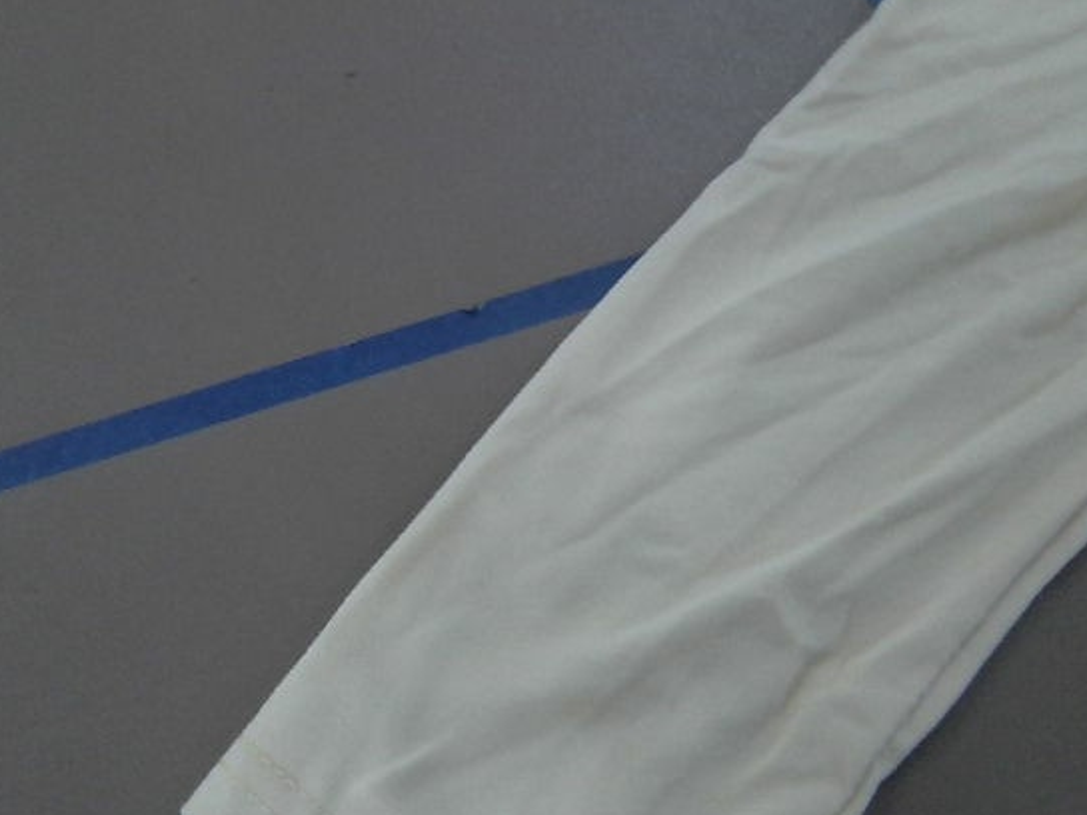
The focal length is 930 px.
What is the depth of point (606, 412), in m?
0.21
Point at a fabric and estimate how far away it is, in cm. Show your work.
Pixel: (628, 680)
Endpoints: (568, 336), (972, 675)
Span in the image = sqrt((972 - 568)^2 + (675 - 336)^2) = 527 px
Physical span ≈ 11.1 cm
Depth = focal length * physical span / span in the image = 930 * 11.1 / 527 = 19.6 cm
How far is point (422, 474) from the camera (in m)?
0.21
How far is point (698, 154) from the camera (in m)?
0.23
